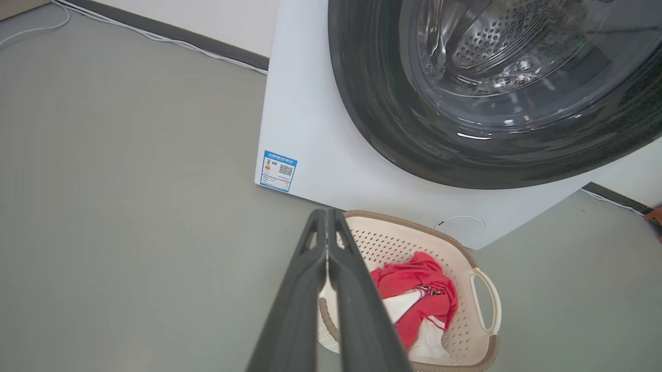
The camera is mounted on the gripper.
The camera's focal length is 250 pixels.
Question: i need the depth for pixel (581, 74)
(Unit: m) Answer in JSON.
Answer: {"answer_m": 0.333}

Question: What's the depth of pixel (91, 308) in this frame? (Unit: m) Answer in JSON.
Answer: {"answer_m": 0.369}

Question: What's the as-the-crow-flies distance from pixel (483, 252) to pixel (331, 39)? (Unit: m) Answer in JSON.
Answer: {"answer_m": 0.655}

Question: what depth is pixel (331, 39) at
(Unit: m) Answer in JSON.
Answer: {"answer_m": 0.307}

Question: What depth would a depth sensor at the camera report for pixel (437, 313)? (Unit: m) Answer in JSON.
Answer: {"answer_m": 0.441}

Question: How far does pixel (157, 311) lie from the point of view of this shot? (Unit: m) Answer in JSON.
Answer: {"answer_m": 0.393}

